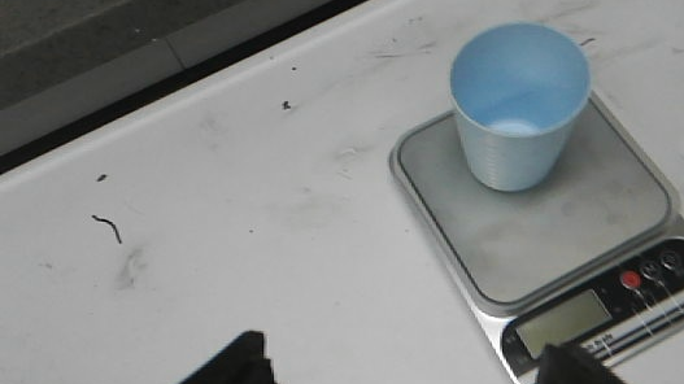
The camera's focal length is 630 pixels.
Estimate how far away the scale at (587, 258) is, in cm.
40.2
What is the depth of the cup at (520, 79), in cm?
35.3
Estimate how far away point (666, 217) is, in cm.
38.9
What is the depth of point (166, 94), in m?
0.512
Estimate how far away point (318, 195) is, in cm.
45.8
